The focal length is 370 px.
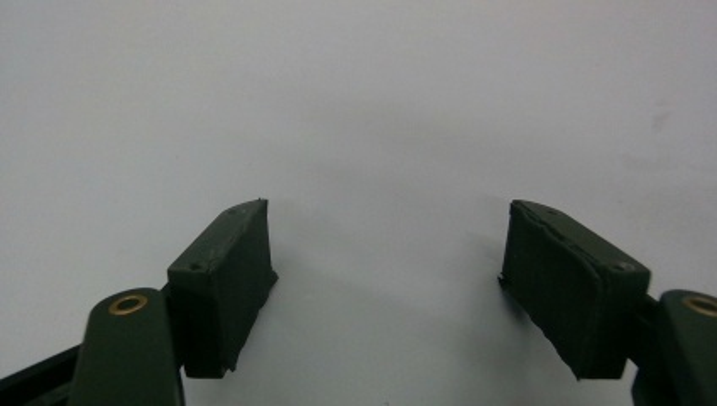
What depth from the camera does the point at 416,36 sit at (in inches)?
6.12

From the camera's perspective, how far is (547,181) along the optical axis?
0.119 m

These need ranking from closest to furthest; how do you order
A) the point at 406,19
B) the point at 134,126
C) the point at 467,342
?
the point at 467,342, the point at 134,126, the point at 406,19

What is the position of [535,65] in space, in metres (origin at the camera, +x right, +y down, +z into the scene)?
(0.071, -0.055, 0.147)

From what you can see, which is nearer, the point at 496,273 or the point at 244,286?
the point at 244,286

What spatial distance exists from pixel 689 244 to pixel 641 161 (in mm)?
30

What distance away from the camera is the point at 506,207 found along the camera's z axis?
0.376 ft

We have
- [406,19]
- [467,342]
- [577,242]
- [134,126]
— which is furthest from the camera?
[406,19]

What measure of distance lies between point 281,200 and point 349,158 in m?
0.027

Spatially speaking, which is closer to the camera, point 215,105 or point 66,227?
point 66,227

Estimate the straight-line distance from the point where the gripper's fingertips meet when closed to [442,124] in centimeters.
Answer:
4.5

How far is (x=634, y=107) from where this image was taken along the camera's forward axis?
13.5 cm

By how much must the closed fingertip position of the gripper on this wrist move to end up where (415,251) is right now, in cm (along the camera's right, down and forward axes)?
(0.8, 0.8, -0.5)

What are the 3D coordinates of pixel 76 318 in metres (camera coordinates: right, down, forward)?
(-0.076, 0.031, 0.098)

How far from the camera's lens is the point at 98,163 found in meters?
0.123

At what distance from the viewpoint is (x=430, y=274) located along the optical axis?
0.104m

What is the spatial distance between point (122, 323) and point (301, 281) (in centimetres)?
5.2

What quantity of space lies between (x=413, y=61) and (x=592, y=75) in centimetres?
7.1

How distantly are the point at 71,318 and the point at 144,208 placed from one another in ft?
0.116

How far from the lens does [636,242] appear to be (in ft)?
0.357

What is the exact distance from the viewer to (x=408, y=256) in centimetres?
10.7

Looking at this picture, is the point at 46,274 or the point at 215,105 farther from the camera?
the point at 215,105

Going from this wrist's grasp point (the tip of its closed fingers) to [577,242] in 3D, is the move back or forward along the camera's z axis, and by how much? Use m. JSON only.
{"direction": "back", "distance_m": 0.044}

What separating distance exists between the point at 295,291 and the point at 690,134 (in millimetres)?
146

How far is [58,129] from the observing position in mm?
131

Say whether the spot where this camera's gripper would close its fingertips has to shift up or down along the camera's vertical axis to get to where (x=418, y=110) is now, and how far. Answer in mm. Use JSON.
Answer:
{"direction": "up", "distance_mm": 40}

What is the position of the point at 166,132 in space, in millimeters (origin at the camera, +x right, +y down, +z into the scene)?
(-68, -25, 130)
